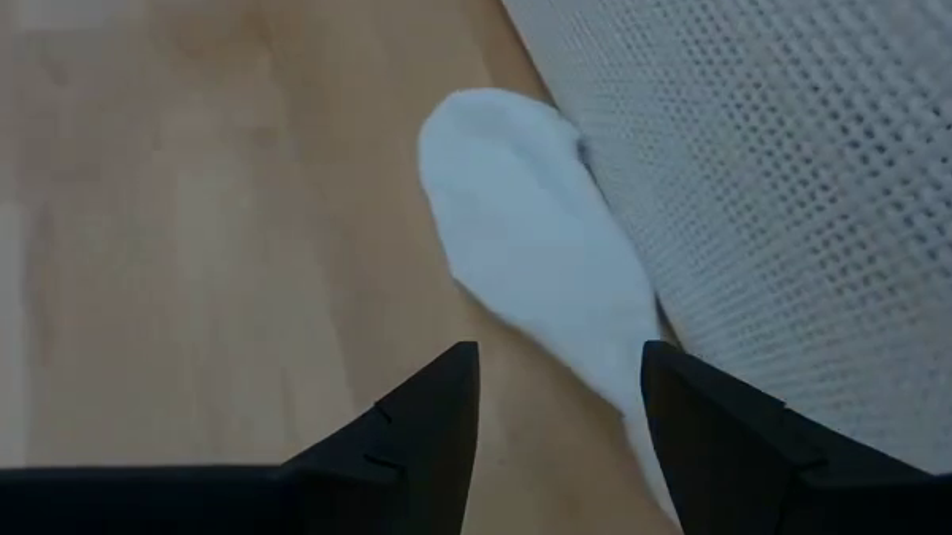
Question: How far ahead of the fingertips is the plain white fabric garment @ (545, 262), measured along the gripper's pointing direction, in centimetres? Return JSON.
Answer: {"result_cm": 7.8}

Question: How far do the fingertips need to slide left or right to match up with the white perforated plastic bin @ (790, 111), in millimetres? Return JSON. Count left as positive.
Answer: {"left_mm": -55}

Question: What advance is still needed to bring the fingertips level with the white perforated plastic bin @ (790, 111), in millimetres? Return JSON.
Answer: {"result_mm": 33}

